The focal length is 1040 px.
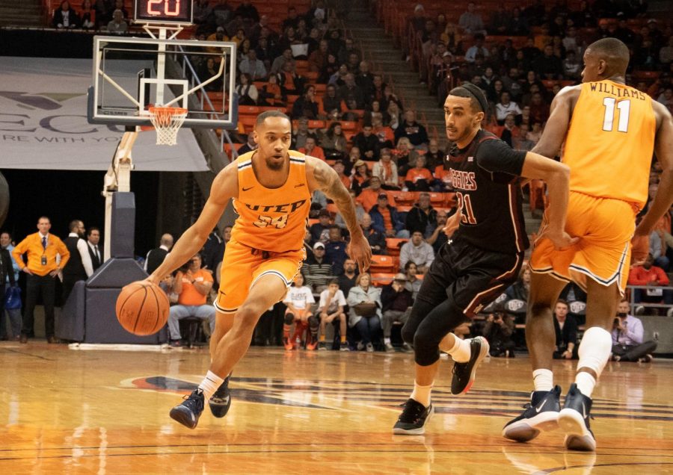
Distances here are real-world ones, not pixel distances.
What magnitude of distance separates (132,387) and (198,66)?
11.8 meters

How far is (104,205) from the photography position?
879 inches

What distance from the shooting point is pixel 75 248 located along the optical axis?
619 inches

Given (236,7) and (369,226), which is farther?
(236,7)

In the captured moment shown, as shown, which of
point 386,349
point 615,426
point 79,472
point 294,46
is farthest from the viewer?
point 294,46

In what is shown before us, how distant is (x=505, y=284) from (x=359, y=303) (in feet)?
32.6

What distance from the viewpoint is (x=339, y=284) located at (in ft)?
53.5

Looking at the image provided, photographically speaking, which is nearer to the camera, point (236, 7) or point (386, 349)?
point (386, 349)

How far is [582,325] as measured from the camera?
54.6ft

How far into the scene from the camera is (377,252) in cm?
1739

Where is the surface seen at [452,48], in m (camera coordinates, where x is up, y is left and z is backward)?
(4.19, -2.57, -23.03)

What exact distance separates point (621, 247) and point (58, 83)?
49.0 ft

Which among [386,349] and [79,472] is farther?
[386,349]

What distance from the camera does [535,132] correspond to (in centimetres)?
2017

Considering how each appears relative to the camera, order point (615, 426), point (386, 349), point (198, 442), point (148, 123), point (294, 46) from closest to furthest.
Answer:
point (198, 442)
point (615, 426)
point (148, 123)
point (386, 349)
point (294, 46)

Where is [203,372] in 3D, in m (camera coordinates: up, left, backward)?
(-1.37, 1.35, -10.58)

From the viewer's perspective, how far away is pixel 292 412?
693cm

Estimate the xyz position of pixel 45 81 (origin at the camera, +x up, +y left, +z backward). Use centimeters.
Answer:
(281, 523, -1877)

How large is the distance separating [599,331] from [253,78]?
16031mm

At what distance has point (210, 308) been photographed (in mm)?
15375

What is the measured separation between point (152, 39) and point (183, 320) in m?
4.14

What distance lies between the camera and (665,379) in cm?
1220

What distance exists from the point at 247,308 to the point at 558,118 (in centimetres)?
202
